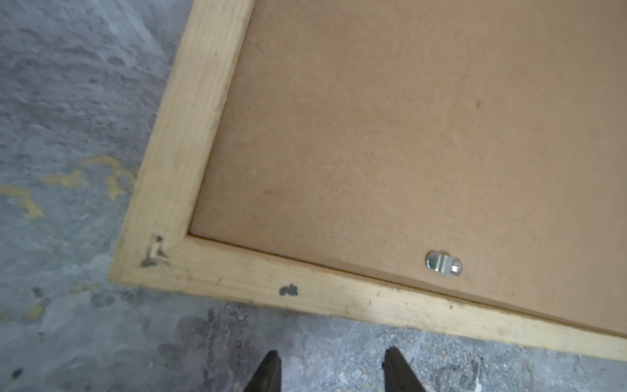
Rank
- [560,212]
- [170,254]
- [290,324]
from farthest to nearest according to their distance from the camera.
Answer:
[560,212] → [290,324] → [170,254]

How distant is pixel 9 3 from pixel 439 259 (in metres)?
0.166

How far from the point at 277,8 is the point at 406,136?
6.7 centimetres

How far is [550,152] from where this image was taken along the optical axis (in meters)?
0.149

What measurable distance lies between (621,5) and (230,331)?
0.298m

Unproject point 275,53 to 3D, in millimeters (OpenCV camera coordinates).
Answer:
(-13, -46, 99)

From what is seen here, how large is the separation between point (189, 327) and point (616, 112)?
27.8 cm

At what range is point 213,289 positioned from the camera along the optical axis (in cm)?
8.3

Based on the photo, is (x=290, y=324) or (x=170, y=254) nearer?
(x=170, y=254)

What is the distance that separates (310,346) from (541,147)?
16.0 cm

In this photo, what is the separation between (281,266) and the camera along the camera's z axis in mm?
90

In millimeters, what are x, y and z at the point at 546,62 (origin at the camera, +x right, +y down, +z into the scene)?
(131, -70, 147)

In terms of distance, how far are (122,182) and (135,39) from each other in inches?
1.70

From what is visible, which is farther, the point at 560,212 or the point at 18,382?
the point at 560,212

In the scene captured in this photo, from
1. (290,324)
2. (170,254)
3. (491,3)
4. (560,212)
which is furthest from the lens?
(560,212)

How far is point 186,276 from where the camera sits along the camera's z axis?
0.081m

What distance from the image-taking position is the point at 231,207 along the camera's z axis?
0.093 meters

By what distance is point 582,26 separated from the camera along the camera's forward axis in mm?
158

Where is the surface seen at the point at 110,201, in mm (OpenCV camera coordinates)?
(-64, 2, 91)

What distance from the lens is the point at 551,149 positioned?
5.88 inches

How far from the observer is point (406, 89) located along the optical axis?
0.116 m

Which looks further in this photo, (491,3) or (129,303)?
(491,3)

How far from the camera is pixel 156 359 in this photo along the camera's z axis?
0.095 m
